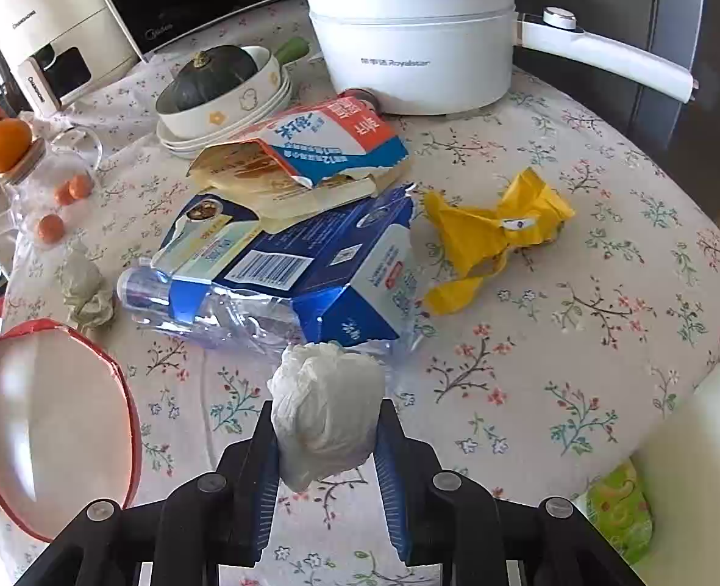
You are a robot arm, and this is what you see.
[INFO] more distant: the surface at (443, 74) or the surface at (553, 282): surface at (443, 74)
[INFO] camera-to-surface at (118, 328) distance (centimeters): 28.8
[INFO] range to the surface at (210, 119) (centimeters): 34.2
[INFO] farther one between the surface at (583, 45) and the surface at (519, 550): surface at (583, 45)
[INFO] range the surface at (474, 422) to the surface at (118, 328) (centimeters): 30.0
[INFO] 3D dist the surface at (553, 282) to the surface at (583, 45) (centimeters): 25.7
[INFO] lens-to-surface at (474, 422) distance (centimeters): 20.2
